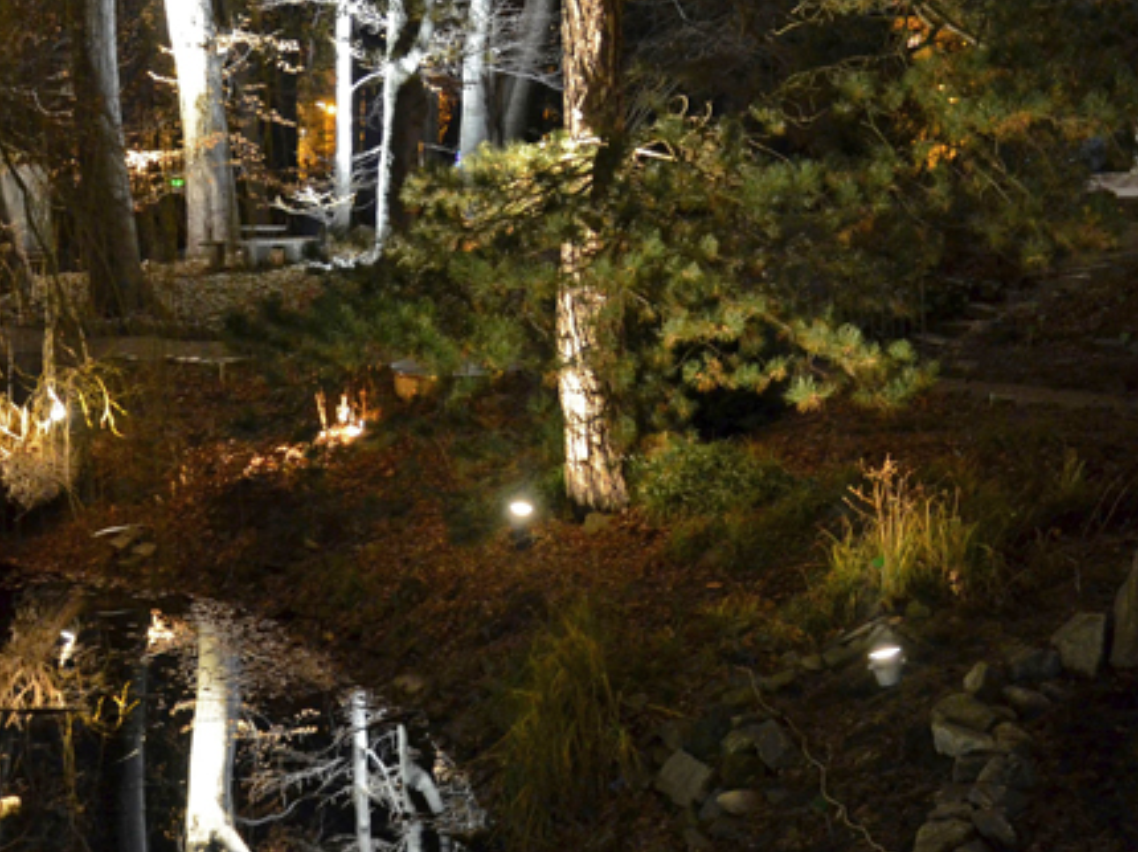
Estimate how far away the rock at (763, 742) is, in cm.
581.2
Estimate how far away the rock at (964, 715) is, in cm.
538.7
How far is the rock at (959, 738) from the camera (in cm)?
525.4
